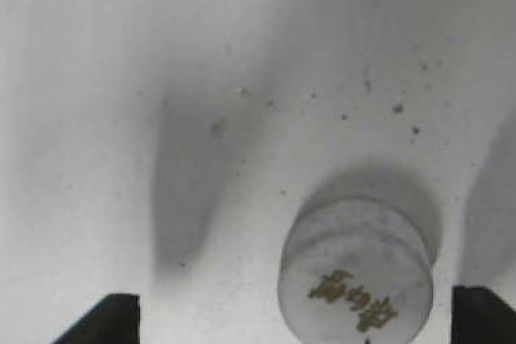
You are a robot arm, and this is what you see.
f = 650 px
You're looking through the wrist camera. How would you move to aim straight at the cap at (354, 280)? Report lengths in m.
right by 0.010, up by 0.015
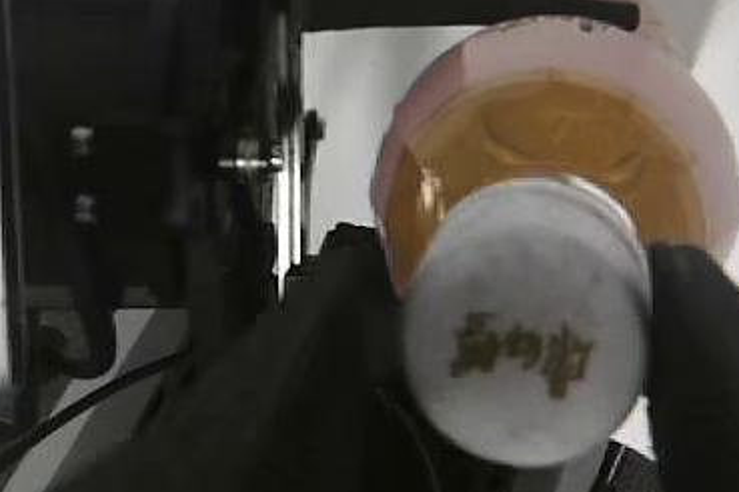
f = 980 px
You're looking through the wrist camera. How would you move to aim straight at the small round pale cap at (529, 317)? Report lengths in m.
right by 0.002, up by 0.006
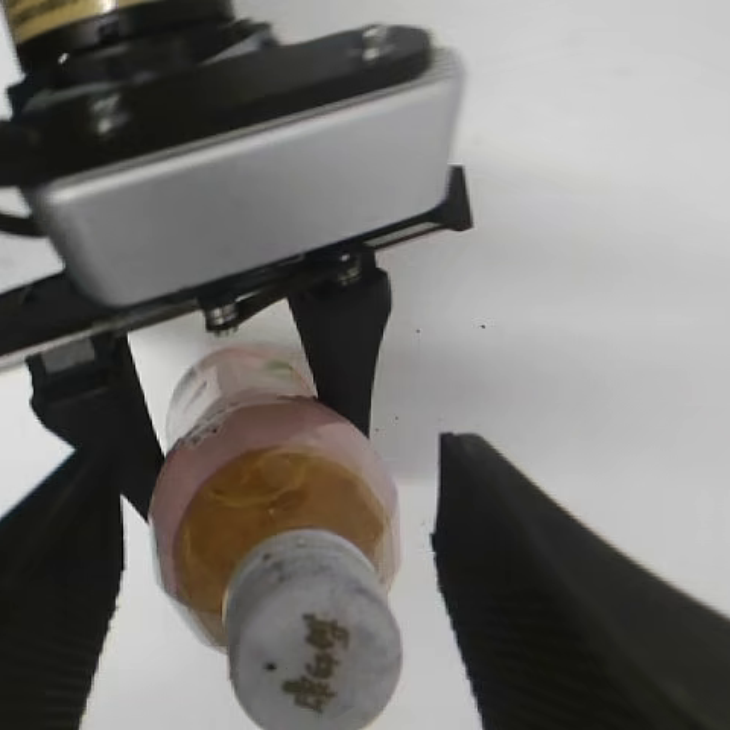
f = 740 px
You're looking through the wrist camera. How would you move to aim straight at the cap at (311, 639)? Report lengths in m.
right by 0.004, down by 0.019
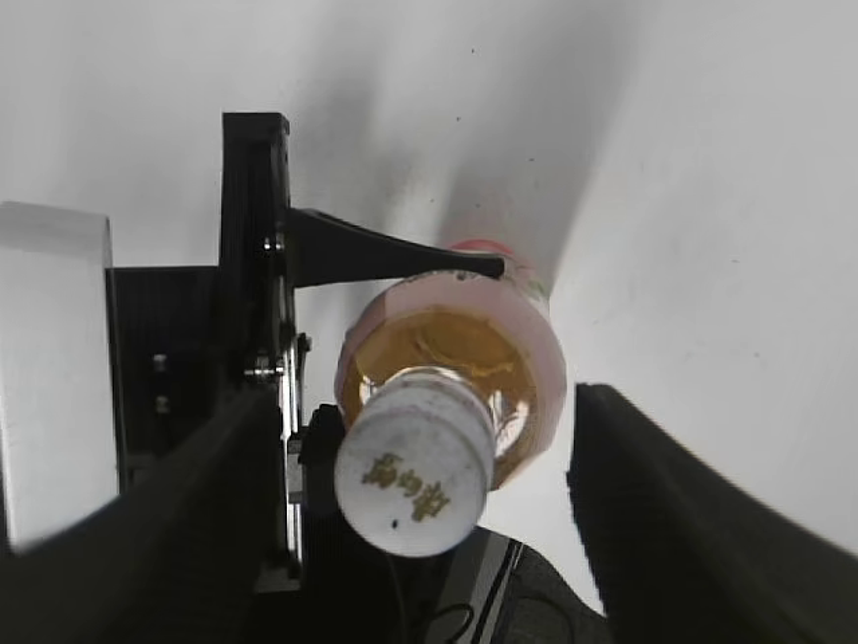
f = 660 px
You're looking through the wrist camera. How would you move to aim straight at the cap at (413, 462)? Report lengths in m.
left by 0.002, down by 0.002
